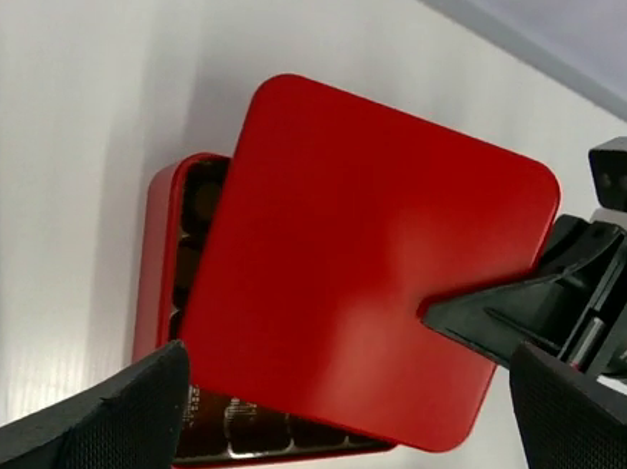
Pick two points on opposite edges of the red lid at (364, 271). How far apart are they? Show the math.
Real span ≈ 17.6 cm
Endpoints: (316, 419), (416, 118)
Span in pixels = √((416 - 316)² + (419 - 118)²) = 317 px
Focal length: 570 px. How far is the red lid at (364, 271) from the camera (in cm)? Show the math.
Distance = focal length × real span / span in pixels = 570 × 17.6 / 317 = 31.6 cm
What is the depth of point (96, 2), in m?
0.333
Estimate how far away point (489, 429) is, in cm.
54.1
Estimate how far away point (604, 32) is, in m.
0.539
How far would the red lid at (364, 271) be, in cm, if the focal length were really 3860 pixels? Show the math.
Distance = focal length × real span / span in pixels = 3860 × 17.6 / 317 = 214.3 cm
